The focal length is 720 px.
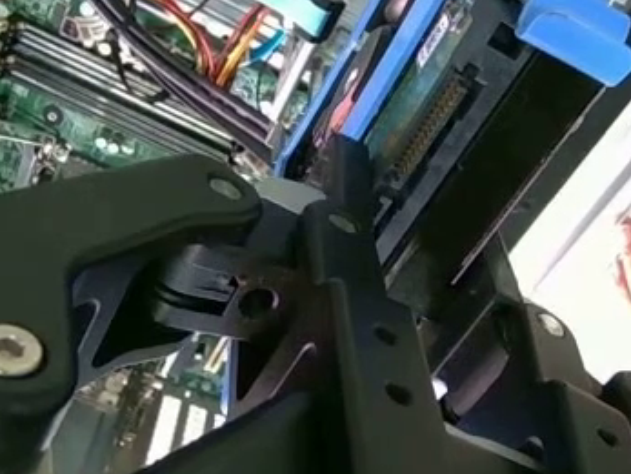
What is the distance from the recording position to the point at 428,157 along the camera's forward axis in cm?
13.6

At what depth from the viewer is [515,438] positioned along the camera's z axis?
0.10 metres

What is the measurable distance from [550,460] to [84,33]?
35.2cm

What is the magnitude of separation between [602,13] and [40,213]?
95mm

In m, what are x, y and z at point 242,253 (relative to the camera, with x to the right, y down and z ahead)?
(-0.011, 0.002, 0.108)

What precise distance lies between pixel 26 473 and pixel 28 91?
15.16 inches

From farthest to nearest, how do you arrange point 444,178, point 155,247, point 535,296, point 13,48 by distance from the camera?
point 535,296
point 13,48
point 444,178
point 155,247

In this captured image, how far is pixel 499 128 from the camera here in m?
0.13

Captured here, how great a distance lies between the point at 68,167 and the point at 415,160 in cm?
34.5

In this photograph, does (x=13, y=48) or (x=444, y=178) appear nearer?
(x=444, y=178)

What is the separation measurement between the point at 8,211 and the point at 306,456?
0.04 meters

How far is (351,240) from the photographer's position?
0.366 ft

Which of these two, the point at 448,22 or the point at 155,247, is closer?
the point at 155,247

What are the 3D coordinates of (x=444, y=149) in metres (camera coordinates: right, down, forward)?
(0.024, -0.016, 0.134)

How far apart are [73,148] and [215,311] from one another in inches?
13.84

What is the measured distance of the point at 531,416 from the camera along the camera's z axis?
0.10 meters

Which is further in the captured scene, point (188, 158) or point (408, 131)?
point (408, 131)

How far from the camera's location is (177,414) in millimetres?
517

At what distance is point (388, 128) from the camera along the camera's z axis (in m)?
0.14

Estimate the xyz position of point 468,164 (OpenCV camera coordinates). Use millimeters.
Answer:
(28, -13, 133)

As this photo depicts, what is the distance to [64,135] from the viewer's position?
0.43 m

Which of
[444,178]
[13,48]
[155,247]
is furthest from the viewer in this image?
[13,48]

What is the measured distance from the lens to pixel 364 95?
0.508ft
